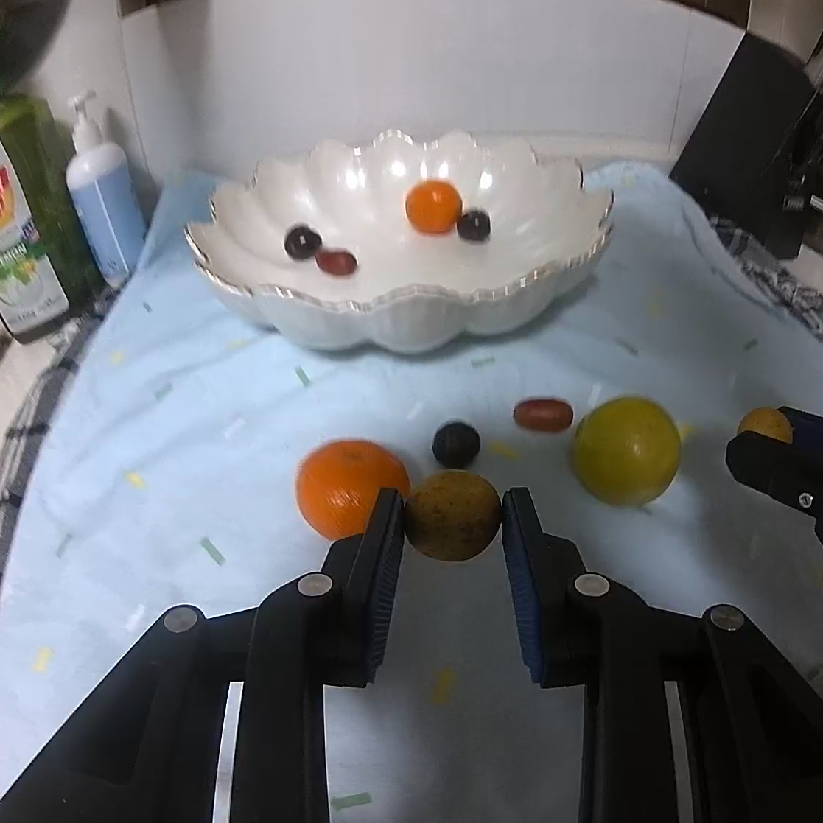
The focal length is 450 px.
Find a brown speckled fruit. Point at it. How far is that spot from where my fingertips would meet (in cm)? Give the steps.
Where the fingertips would meet: pixel (451, 503), depth ≈ 13.1 cm
Brown speckled fruit: pixel (455, 510), depth ≈ 11.5 cm
Ahead = object depth - fingertip depth = 11.5 - 13.1 = -1.6 cm
Right of the fingertips ≈ 0.1 cm
Down from the fingertips ≈ -0.2 cm
Distance = √(ahead² + right² + down²) = √((-1.6)² + 0.1² + (-0.2)²) = 1.6 cm
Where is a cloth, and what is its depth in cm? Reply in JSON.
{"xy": [160, 488], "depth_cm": 19.1}
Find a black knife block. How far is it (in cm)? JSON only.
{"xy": [746, 168], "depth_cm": 35.0}
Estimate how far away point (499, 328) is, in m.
0.240
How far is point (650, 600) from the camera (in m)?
0.159
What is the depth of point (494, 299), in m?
0.203
